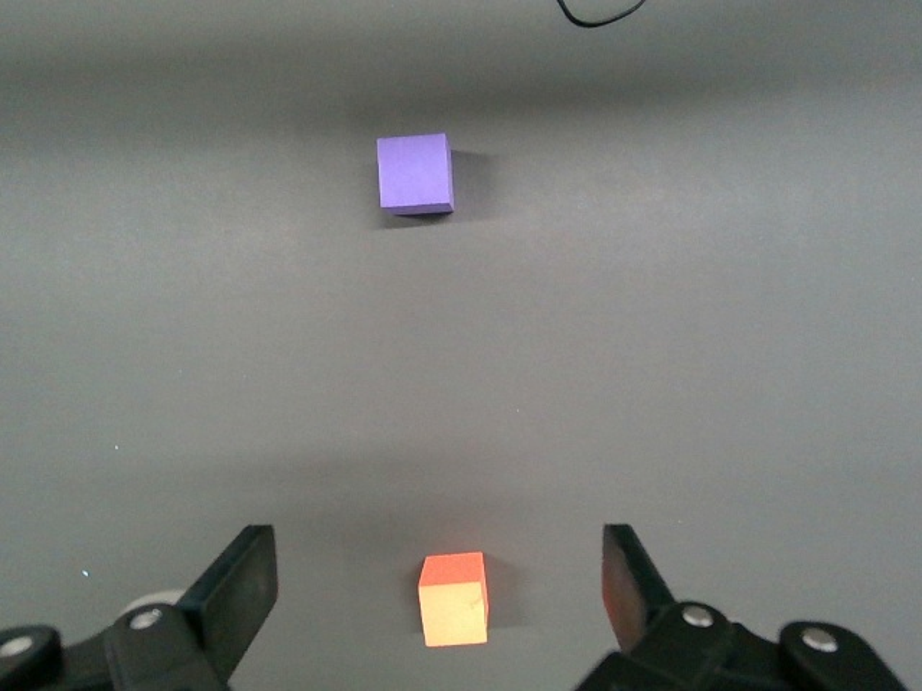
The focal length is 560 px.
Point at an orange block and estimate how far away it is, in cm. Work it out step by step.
Location: (453, 582)
Endpoints: (420, 602), (488, 597)
Size in the image = √((488 − 420)² + (602 − 597)²) = 68 px
Physical size ≈ 6.5 cm
Depth = focal length × physical size / size in the image = 560 × 6.5 / 68 = 53.5 cm
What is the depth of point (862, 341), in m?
0.537
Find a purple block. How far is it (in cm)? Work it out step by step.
Location: (414, 164)
Endpoints: (378, 177), (452, 172)
Size in the image = √((452 − 378)² + (177 − 172)²) = 74 px
Physical size ≈ 6.5 cm
Depth = focal length × physical size / size in the image = 560 × 6.5 / 74 = 49.2 cm
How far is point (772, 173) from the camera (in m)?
0.524
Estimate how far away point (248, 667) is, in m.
0.614
